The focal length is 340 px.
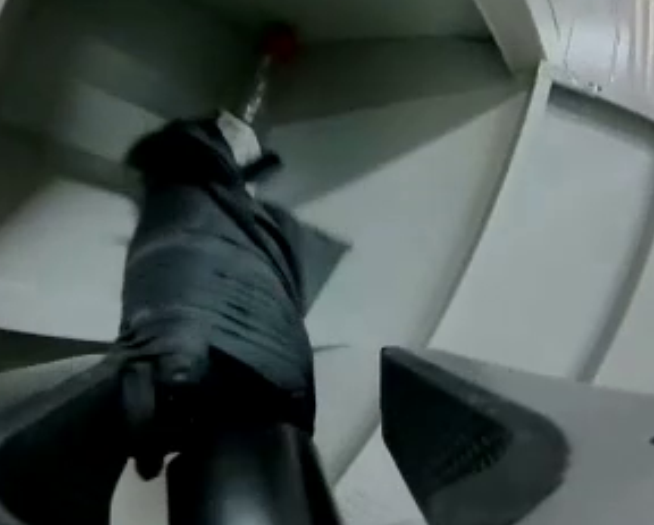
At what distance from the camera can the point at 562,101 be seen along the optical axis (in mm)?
199

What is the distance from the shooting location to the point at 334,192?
313 mm

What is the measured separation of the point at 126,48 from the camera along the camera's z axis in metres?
0.32

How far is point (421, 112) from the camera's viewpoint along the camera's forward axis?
0.27 m

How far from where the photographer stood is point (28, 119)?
0.919 ft

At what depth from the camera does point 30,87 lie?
0.868ft

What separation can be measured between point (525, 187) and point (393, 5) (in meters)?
0.17

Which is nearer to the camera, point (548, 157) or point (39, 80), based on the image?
point (548, 157)

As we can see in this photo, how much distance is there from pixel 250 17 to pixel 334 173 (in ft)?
0.74

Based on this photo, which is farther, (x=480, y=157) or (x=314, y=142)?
(x=314, y=142)

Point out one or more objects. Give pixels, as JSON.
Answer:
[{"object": "wrapped canopy", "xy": [207, 282]}]

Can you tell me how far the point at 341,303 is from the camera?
0.949 feet

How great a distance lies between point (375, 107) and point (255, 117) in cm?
14.1

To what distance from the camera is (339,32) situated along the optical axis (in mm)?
308

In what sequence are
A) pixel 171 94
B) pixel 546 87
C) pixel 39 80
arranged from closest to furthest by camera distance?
pixel 546 87
pixel 39 80
pixel 171 94

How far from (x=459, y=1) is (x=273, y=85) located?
236 millimetres

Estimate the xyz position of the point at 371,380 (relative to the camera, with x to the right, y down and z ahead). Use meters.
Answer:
(0.034, 0.087, 0.259)

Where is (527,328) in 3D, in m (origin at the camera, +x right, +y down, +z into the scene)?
(0.127, 0.044, 0.213)
